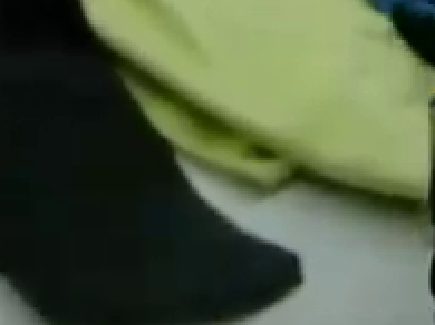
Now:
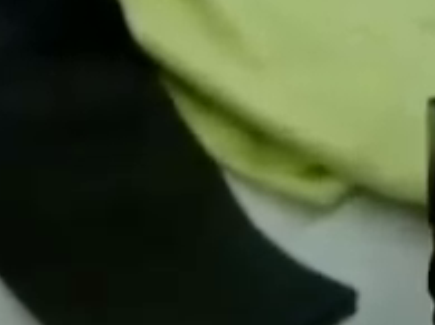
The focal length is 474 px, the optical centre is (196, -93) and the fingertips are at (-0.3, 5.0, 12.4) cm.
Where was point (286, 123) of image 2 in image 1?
[233, 109]
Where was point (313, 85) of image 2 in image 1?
[260, 80]
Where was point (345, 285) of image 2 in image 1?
[292, 254]
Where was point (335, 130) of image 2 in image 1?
[280, 116]
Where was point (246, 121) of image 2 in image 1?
[198, 108]
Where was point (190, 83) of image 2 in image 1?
[147, 74]
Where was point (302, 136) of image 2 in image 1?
[248, 120]
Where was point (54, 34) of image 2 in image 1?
[20, 27]
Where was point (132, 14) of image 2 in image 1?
[92, 12]
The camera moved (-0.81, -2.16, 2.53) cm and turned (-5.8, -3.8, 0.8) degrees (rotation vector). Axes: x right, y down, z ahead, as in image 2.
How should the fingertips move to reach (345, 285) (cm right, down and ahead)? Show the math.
Same point in image 1: (292, 254)
Lens distortion: too large to triangulate
Depth by eye ~ 13.8 cm
Right of the camera ~ 6.0 cm
Down from the camera ~ 15.3 cm
Offset = (right, down, depth) - fingertips = (6.0, 15.3, 13.8) - (-0.3, 5.0, 12.4) = (6.3, 10.3, 1.4) cm
Is that point where the fingertips would close? no
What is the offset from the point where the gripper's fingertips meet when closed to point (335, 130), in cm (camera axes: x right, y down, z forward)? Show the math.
Same point in image 1: (280, 116)
Lens distortion: too large to triangulate
Depth by eye ~ 19.4 cm
Right of the camera ~ 6.4 cm
Down from the camera ~ 10.3 cm
Offset = (right, down, depth) - fingertips = (6.4, 10.3, 19.4) - (-0.3, 5.0, 12.4) = (6.7, 5.3, 7.0) cm
Is that point where the fingertips would close? no
